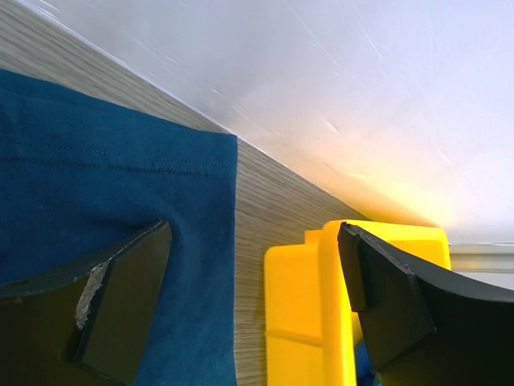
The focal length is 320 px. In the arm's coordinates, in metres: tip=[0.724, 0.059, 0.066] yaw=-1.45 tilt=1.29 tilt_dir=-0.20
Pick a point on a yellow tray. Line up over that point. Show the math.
Yellow tray: at (313, 327)
Spot straight below the gripper: (205, 236)
Offset right in the image: about 0.043 m
Offset up in the image: about -0.046 m
Image right, in the arm's axes = (cos(yaw), sin(yaw)) = (cos(-1.45), sin(-1.45)) = (0.121, -0.993)
Image up, in the arm's axes = (-sin(yaw), cos(yaw)) = (0.993, 0.121)
Move = offset right * image right + offset up * image up = 0.043 * (0.121, -0.993) + (-0.046) * (0.993, 0.121) = (-0.040, -0.048) m
Goal = tip + move = (0.724, 0.059) + (-0.040, -0.048) = (0.684, 0.011) m
Distance to move = sqrt((-0.040)^2 + (-0.048)^2) = 0.062 m
Lined up before moving (within 0.02 m)? 0.062 >= 0.02, so no
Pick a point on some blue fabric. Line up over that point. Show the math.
Blue fabric: at (93, 169)
Spot straight below the gripper: (205, 236)
Offset right in the image: about -0.063 m
Offset up in the image: about 0.022 m
Image right, in the arm's axes = (cos(yaw), sin(yaw)) = (cos(-1.45), sin(-1.45)) = (0.121, -0.993)
Image up, in the arm's axes = (-sin(yaw), cos(yaw)) = (0.993, 0.121)
Move = offset right * image right + offset up * image up = -0.063 * (0.121, -0.993) + 0.022 * (0.993, 0.121) = (0.014, 0.065) m
Goal = tip + move = (0.724, 0.059) + (0.014, 0.065) = (0.738, 0.124) m
Distance to move = sqrt(0.014^2 + 0.065^2) = 0.066 m
Lined up before moving (within 0.02 m)? 0.066 >= 0.02, so no
